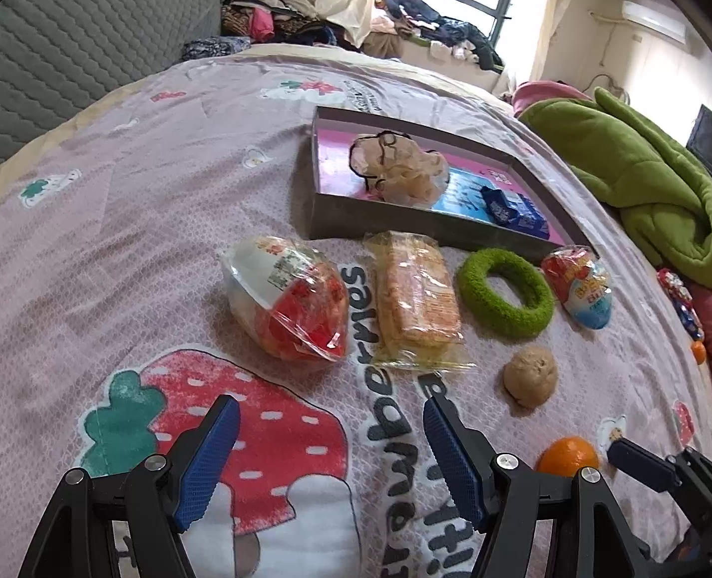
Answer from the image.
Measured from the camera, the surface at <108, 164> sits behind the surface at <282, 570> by 143 millimetres.
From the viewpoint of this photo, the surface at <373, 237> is 201 millimetres away.
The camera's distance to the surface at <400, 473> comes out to 111 millimetres.
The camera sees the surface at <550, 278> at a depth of 225 millimetres.
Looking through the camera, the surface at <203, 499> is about 66 millimetres away.
